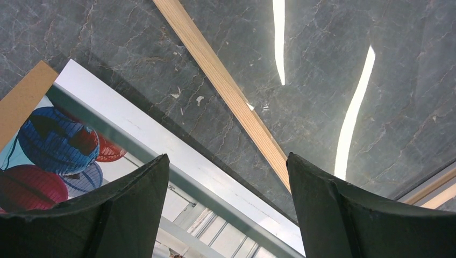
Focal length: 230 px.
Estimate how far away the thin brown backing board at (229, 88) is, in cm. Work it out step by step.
True size: about 2.0 cm
Endpoints: (221, 95), (236, 84)
Apparent size = sqrt((236 - 221)^2 + (95 - 84)^2) = 19 px
Depth = focal length * true size / apparent size = 230 * 2.0 / 19 = 24.2 cm
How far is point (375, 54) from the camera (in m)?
0.253
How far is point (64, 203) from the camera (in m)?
0.075
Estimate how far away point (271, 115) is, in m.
0.257
